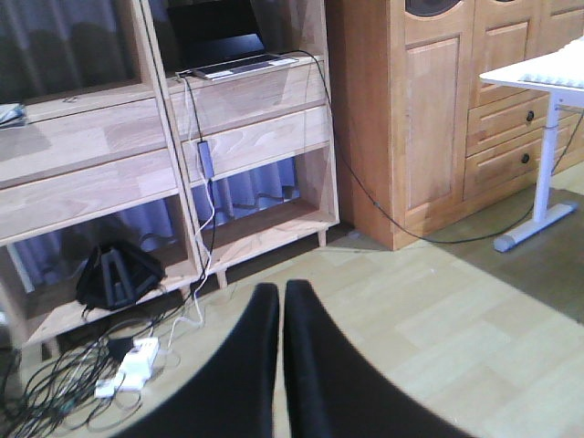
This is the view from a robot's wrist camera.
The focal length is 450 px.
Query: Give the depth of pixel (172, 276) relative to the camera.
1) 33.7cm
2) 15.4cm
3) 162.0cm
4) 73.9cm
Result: 3
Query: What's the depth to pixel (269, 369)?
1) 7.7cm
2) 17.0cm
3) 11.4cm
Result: 1
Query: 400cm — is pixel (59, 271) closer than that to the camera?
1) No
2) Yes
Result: 2
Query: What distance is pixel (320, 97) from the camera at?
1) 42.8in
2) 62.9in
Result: 2
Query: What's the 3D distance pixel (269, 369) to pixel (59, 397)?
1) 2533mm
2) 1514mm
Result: 2
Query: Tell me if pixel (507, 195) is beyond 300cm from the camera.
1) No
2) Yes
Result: 1
